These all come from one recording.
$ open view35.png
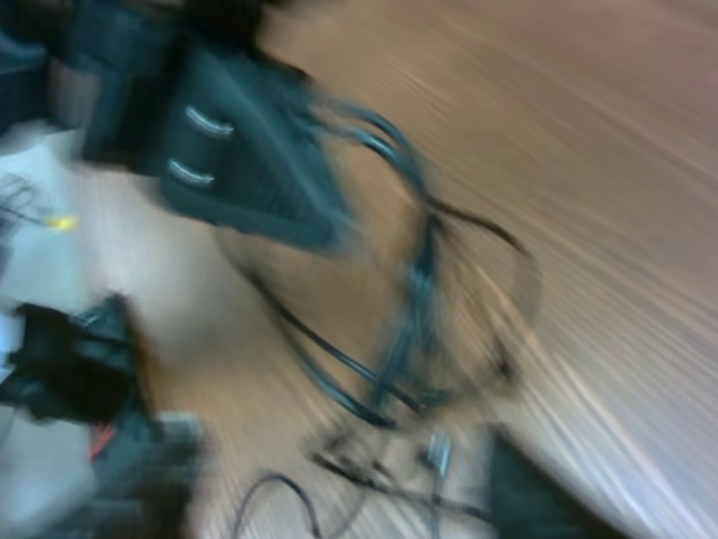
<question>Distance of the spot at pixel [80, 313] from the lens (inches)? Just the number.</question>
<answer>24.3</answer>
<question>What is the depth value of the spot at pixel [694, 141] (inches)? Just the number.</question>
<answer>18.3</answer>
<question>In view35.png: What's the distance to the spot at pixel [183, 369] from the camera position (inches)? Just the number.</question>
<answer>21.0</answer>
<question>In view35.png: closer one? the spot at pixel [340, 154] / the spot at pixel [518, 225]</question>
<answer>spot at pixel [518, 225]</answer>
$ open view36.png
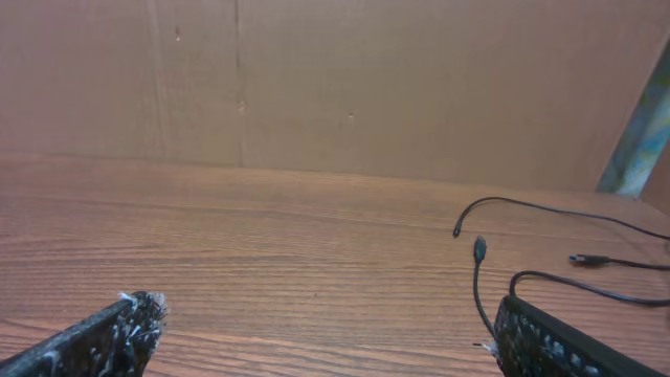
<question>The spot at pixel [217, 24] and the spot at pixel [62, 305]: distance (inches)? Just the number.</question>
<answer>17.4</answer>
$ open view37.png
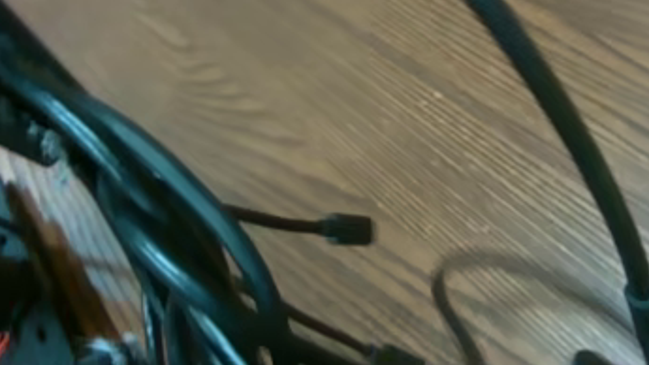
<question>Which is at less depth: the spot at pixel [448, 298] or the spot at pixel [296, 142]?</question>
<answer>spot at pixel [448, 298]</answer>
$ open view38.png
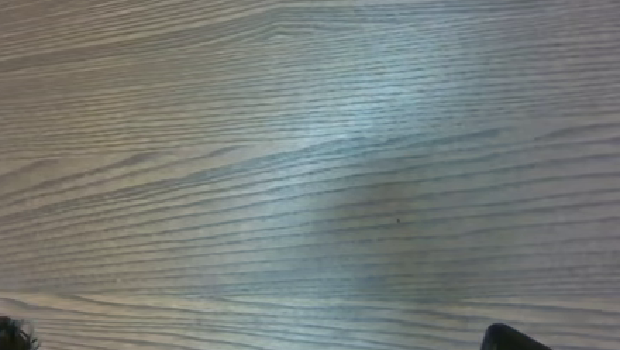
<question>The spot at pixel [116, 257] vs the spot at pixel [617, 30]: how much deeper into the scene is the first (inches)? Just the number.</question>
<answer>2.2</answer>
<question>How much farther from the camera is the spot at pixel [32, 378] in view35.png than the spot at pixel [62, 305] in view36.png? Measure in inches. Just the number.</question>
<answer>3.0</answer>
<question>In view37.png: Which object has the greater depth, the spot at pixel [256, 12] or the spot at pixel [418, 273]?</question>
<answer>spot at pixel [256, 12]</answer>
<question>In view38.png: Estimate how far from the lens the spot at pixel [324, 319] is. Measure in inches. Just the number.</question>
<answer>13.8</answer>
